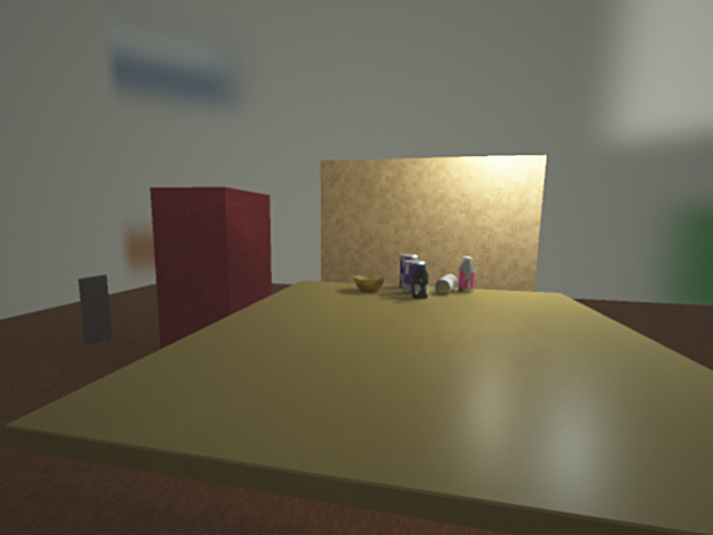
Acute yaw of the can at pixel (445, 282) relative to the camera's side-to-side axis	63 degrees
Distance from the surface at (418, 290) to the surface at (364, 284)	182mm
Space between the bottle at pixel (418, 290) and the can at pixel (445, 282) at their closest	59mm
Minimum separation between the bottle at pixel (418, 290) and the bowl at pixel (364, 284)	109mm
